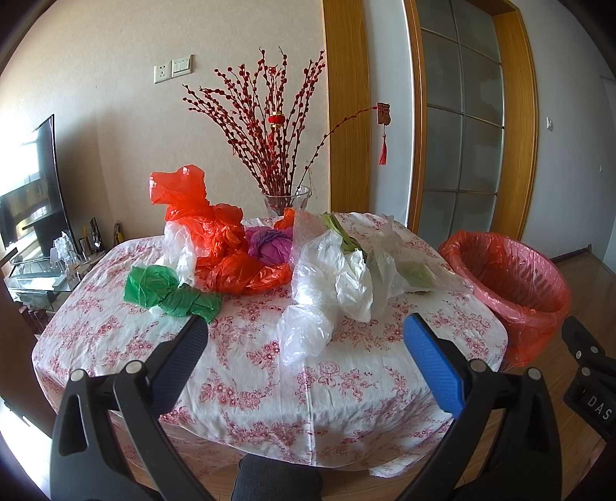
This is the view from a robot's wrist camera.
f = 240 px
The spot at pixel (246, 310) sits 276 millimetres from the camera.
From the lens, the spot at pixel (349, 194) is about 914 millimetres away.
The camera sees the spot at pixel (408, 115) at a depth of 782 millimetres.
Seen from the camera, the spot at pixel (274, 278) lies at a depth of 278 millimetres.
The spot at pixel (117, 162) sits 741 millimetres from the camera.
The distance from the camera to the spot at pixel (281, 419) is 163 millimetres.
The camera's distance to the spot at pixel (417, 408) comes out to 183 millimetres.
